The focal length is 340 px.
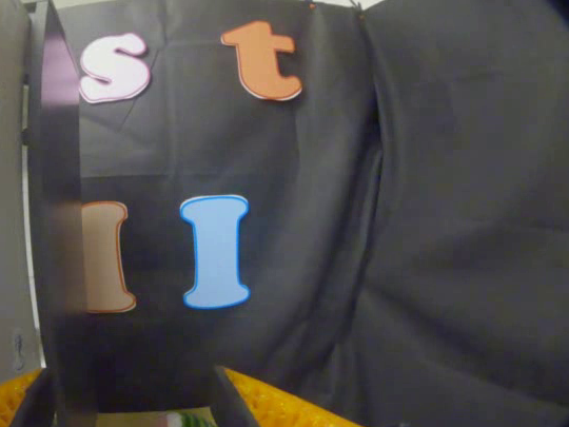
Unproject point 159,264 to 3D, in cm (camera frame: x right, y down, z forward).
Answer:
(-28.8, 13.6, 75.9)

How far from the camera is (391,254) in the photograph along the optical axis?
2.705 feet

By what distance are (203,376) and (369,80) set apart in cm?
98.2

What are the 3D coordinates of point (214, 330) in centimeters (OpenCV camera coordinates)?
(-16.0, 33.4, 80.8)

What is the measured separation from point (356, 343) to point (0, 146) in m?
0.934

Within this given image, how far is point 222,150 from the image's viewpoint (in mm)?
779

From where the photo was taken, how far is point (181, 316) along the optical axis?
2.569 feet

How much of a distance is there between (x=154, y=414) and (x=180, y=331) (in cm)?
31.0

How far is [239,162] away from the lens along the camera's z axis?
79.1cm

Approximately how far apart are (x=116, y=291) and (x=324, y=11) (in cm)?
102.5

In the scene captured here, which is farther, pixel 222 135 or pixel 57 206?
pixel 222 135

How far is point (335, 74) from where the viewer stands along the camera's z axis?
32.23 inches

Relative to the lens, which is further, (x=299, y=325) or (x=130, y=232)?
(x=299, y=325)

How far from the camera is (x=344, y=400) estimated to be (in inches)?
35.72

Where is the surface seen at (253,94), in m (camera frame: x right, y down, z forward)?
(-0.053, -0.322, 0.784)

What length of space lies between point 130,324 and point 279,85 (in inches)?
30.14

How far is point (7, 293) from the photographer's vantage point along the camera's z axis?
22.4cm

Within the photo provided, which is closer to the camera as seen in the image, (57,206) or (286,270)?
(57,206)

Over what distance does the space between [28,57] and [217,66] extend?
1.803 ft

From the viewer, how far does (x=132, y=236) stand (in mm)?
735

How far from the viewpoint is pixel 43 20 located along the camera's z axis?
268 mm
